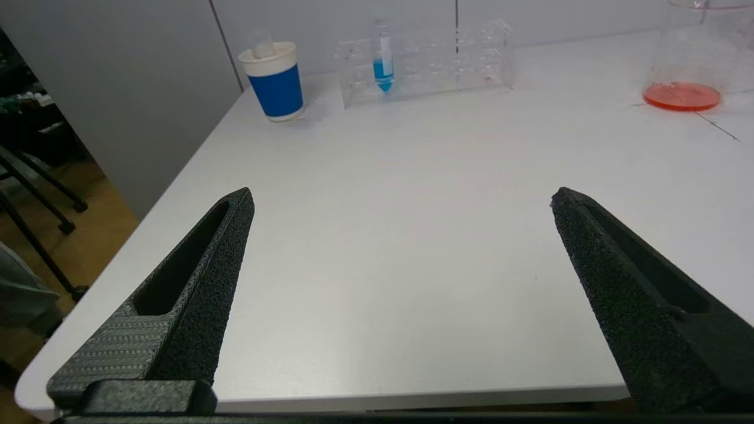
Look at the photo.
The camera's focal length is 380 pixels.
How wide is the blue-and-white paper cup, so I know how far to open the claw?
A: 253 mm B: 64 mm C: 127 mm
B
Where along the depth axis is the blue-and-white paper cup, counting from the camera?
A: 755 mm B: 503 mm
B
